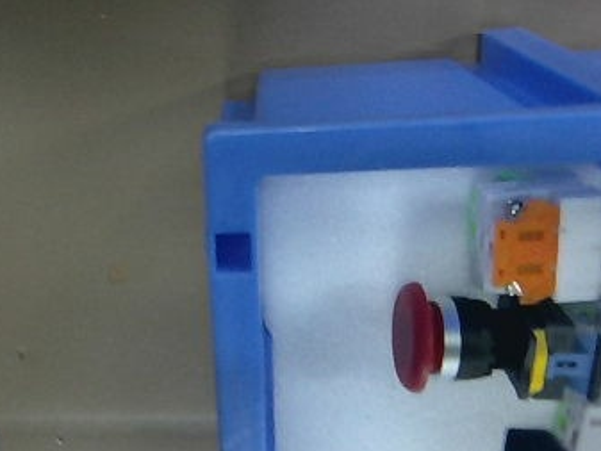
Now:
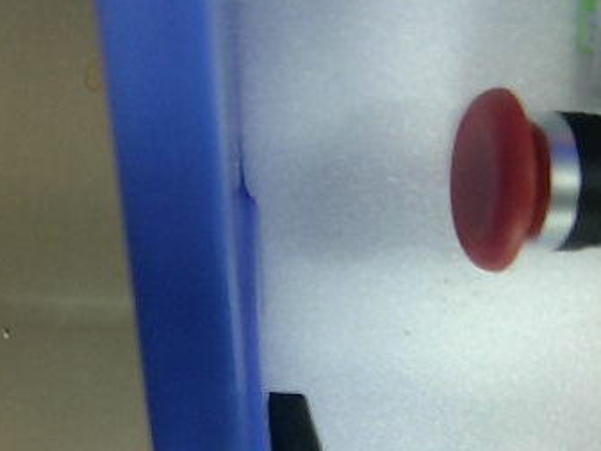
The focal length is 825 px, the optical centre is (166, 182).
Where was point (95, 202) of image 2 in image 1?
[118, 352]
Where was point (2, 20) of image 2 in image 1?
[51, 239]
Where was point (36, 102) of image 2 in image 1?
[76, 290]
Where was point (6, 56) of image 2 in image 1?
[54, 261]
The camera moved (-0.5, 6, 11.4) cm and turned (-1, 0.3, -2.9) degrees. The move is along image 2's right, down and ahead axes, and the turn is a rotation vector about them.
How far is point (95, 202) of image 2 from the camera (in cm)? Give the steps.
Same point in image 1: (118, 352)
Lens distortion: small
With the camera's turn undone = (118, 352) rotated by (1, -0.3, 2.9) degrees = (106, 334)
Shift in y = 334 - 202 = 132 px
Pixels from centre = 334 - 182 = 152 px
Depth = (focal length * move down - pixels from centre * move ahead) / shift = (825 * 6 - 152 * 11.4) / 132 = (4950 - 1732.8) / 132 = 3217.2 / 132 = 24.4 cm
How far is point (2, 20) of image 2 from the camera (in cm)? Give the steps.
Same point in image 1: (51, 239)
Lens distortion: small
With the camera's turn undone = (51, 239) rotated by (1, -0.3, 2.9) degrees = (44, 219)
Shift in y = 219 - 20 = 199 px
Pixels from centre = 219 - 182 = 37 px
Depth = (focal length * move down - pixels from centre * move ahead) / shift = (825 * 6 - 37 * 11.4) / 199 = (4950 - 421.8) / 199 = 4528.2 / 199 = 22.8 cm
